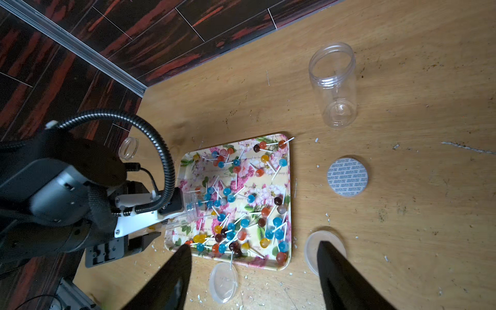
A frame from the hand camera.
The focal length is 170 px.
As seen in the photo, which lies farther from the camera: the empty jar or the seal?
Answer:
seal
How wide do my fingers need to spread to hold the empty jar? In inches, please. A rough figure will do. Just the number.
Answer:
2
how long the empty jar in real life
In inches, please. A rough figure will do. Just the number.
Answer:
5
